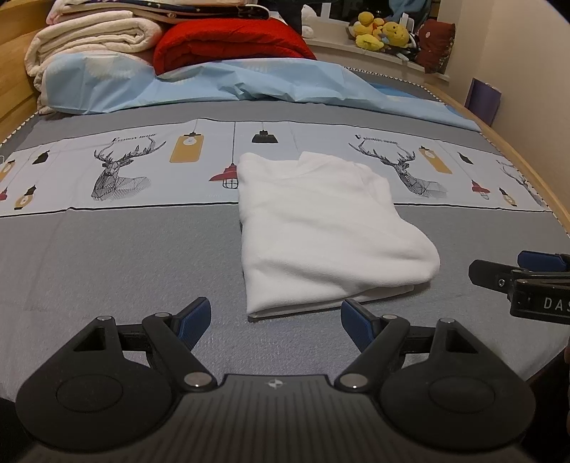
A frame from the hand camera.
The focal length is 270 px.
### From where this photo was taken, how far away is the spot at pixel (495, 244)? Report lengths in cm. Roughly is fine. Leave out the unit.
40

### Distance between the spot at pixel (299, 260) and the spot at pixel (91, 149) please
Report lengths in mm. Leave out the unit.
582

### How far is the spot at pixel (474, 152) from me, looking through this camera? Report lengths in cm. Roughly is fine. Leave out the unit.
70

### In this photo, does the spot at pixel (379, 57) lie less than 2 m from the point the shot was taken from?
Yep.

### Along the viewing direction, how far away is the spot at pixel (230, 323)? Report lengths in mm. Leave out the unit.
276

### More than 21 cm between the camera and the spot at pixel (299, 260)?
Yep.

